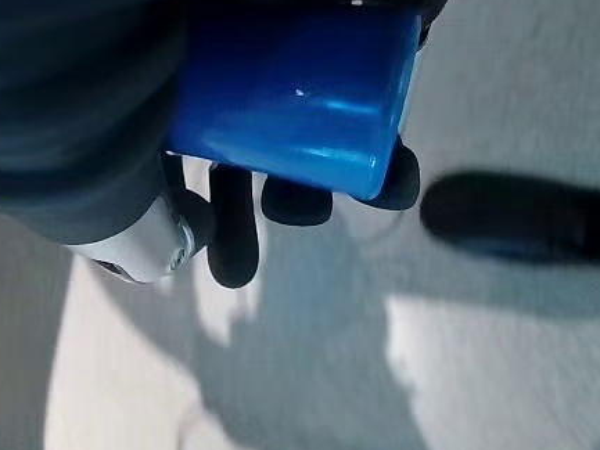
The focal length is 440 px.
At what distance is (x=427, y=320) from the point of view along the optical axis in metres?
0.403

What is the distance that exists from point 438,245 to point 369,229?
62 mm

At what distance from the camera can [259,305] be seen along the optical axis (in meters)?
0.395

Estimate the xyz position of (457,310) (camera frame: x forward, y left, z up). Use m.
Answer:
(0.404, -0.137, -0.076)

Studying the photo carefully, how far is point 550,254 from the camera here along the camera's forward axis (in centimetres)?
38.7

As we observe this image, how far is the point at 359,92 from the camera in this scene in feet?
0.296

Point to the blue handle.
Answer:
(295, 105)

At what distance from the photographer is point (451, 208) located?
1.312 feet

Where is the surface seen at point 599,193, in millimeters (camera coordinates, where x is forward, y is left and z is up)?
(391, -241, 25)

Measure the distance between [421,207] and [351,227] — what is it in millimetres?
64

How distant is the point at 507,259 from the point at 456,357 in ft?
0.316

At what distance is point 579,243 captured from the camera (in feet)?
1.247

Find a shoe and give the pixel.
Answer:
(559, 222)

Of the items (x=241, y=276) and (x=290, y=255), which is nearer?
(x=241, y=276)

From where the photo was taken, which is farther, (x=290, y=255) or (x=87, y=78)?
(x=290, y=255)

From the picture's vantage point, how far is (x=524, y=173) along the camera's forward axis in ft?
1.326

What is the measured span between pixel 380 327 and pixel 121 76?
375 millimetres

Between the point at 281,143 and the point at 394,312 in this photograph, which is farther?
the point at 394,312

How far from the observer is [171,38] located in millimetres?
62
